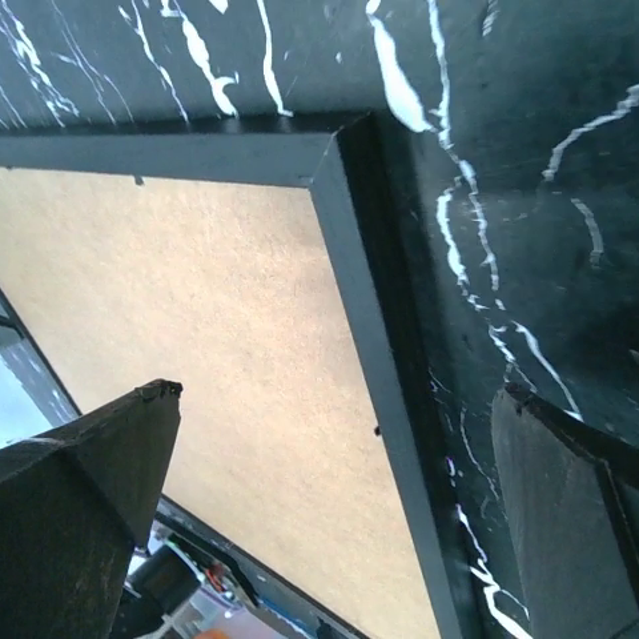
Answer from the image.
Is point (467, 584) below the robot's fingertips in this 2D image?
yes
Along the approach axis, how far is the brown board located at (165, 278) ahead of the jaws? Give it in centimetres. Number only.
10.4
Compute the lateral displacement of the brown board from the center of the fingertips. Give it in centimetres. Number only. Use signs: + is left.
+8.0
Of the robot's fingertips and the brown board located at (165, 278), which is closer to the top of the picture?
the brown board located at (165, 278)
